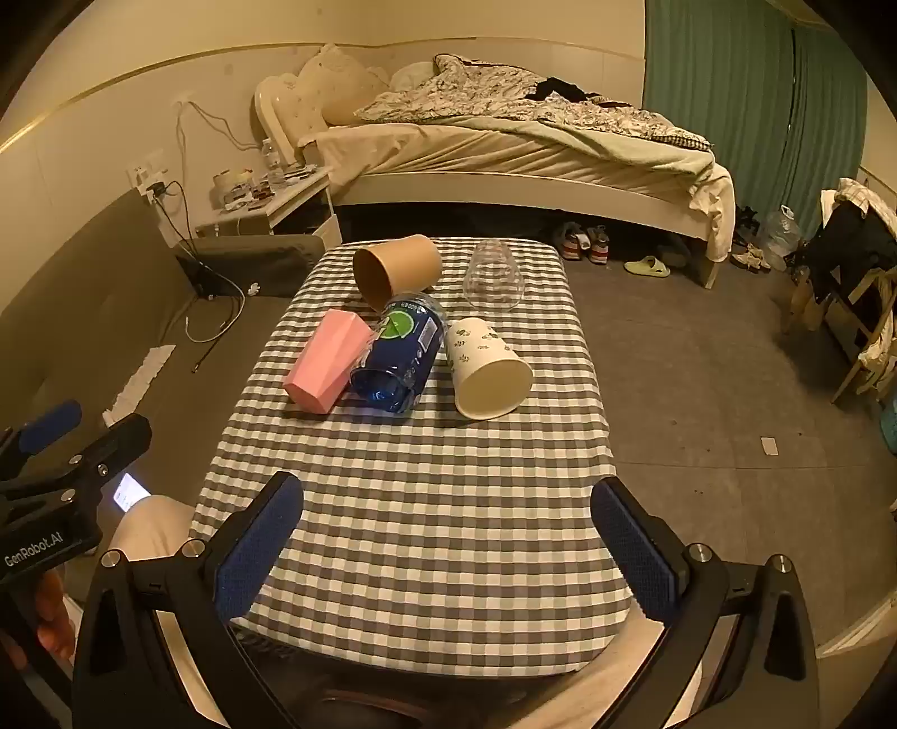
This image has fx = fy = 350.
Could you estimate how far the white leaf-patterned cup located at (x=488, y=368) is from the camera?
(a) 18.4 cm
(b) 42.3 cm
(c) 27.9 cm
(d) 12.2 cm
(c) 27.9 cm
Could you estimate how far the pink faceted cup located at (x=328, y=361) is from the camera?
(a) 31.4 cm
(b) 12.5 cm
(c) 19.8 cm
(a) 31.4 cm
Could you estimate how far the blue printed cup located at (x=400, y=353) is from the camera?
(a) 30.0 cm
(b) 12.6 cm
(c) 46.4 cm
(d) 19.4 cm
(a) 30.0 cm
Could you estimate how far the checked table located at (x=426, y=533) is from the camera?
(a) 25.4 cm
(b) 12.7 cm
(a) 25.4 cm
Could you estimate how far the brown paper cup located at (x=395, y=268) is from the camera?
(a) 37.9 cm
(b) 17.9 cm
(a) 37.9 cm
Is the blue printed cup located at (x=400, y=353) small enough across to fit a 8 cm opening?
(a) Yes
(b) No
(a) Yes
